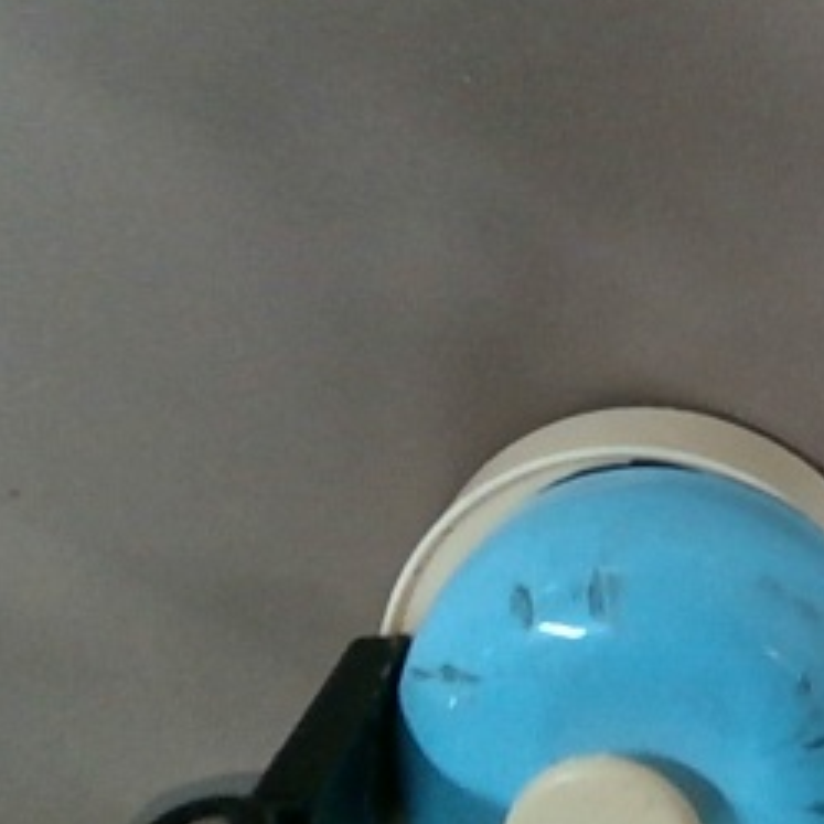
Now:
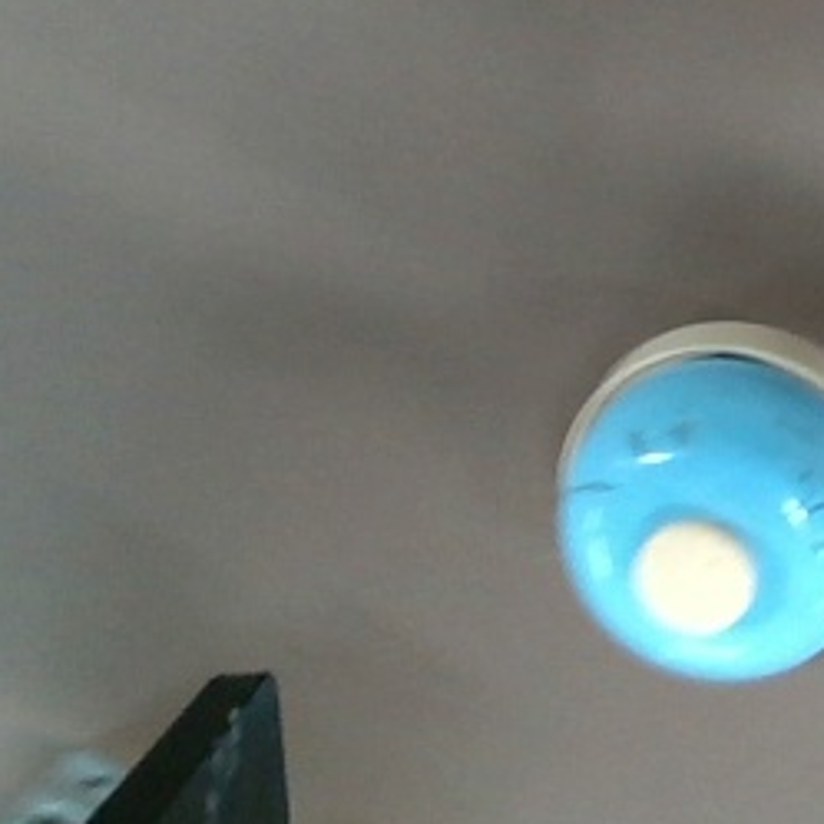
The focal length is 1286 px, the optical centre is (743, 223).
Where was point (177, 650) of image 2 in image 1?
out of view
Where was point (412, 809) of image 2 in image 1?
out of view
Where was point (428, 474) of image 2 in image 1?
[178, 624]
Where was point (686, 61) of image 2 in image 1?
out of view
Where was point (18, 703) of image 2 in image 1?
out of view
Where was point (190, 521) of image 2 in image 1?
out of view
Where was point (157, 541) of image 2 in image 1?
out of view
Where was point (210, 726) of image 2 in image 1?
on the gripper
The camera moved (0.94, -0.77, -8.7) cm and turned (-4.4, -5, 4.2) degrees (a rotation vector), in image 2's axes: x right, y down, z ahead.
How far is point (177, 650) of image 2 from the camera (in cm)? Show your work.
In image 1: out of view, so can't triangulate
Estimated depth ≈ 28.2 cm
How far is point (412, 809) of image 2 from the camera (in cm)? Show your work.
In image 1: out of view, so can't triangulate
Estimated depth ≈ 28.1 cm
